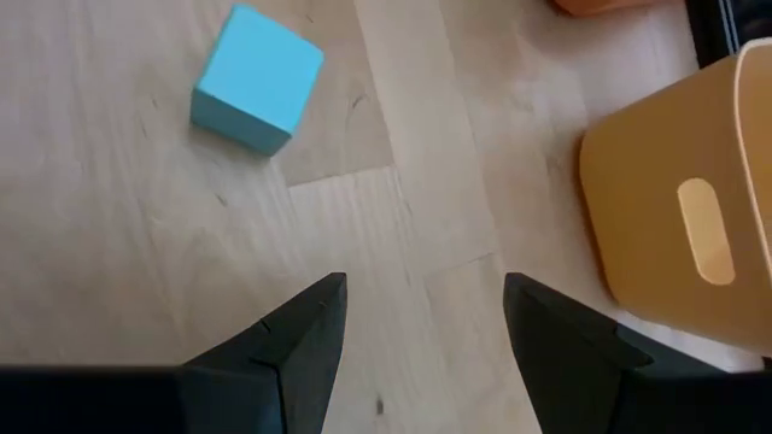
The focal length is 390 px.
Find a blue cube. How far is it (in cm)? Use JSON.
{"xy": [256, 80], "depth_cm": 11.2}
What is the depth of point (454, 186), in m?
0.180
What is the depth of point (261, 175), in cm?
13.9
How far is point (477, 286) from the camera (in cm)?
18.1
